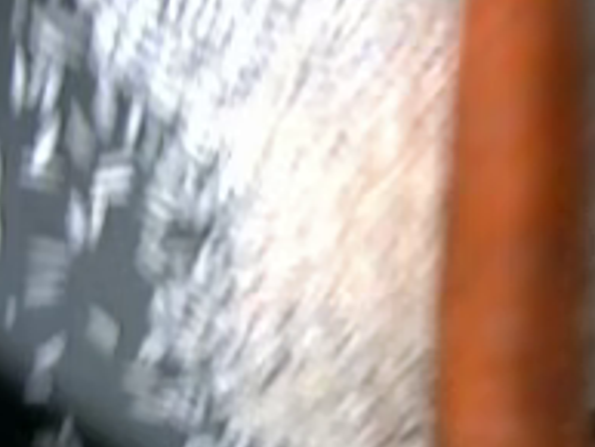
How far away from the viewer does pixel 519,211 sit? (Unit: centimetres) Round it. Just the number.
14
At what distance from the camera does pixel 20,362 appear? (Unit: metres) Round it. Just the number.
0.18
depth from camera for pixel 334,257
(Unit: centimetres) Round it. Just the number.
16
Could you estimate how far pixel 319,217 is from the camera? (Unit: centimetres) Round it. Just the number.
16
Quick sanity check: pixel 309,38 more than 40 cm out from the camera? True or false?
False.
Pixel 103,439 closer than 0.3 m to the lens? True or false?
True.
